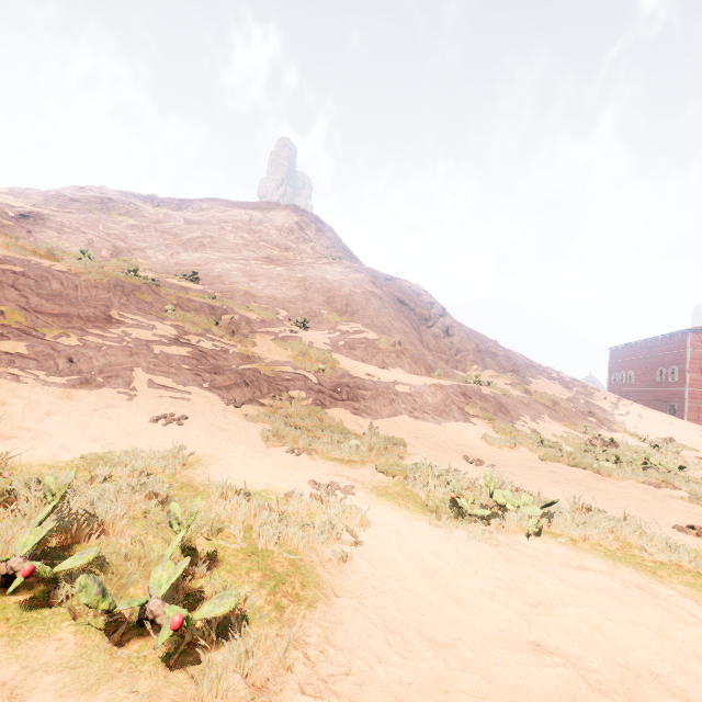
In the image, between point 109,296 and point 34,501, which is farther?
point 109,296

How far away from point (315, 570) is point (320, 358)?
30.3 ft

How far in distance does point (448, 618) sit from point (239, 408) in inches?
250

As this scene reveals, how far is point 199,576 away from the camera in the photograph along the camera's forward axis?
6.77 ft

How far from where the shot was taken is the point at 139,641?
155 centimetres

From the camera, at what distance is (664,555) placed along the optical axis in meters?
3.21

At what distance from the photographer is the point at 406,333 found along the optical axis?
2059 cm

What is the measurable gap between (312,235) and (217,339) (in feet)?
96.9

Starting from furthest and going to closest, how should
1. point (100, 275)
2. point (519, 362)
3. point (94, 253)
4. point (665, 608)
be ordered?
point (519, 362) > point (94, 253) > point (100, 275) > point (665, 608)

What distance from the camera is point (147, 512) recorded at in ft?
8.95

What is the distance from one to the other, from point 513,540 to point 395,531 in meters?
1.15

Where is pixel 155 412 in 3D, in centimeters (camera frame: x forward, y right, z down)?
(636, -355, 112)

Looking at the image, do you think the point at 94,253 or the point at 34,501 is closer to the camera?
the point at 34,501

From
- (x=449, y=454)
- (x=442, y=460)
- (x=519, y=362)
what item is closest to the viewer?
(x=442, y=460)

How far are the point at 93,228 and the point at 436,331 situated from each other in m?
23.1

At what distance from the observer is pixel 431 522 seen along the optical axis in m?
3.42

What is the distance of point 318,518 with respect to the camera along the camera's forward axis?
316 centimetres

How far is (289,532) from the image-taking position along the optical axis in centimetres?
266

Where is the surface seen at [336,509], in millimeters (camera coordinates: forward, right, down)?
(3180, -134, 1436)

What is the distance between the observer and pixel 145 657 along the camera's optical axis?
4.83ft

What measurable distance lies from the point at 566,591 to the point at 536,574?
0.20 m

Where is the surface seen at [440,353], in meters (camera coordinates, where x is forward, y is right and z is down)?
(25.02, 6.37, 0.20)

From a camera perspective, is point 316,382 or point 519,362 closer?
point 316,382
